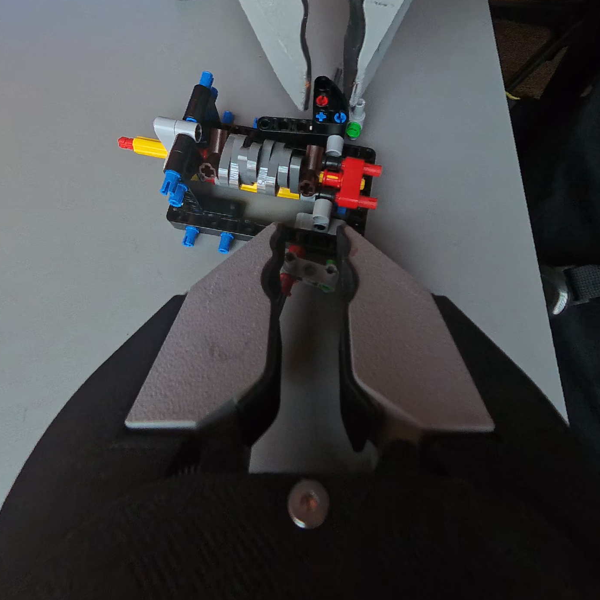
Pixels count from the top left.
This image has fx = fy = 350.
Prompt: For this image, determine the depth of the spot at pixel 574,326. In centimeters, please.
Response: The z-distance from the camera to the spot at pixel 574,326 is 19 cm.

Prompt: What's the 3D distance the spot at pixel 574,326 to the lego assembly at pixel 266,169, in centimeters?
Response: The 3D distance between the spot at pixel 574,326 and the lego assembly at pixel 266,169 comes to 19 cm.

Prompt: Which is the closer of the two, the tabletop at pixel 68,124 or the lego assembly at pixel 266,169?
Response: Between the tabletop at pixel 68,124 and the lego assembly at pixel 266,169, the one that comes first in depth is the lego assembly.

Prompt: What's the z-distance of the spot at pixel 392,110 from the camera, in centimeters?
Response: In camera coordinates, the spot at pixel 392,110 has a depth of 18 cm.

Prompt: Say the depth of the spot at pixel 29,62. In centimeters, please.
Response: The distance from the camera to the spot at pixel 29,62 is 17 cm.

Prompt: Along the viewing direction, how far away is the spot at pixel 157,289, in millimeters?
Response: The spot at pixel 157,289 has a depth from the camera of 155 mm.

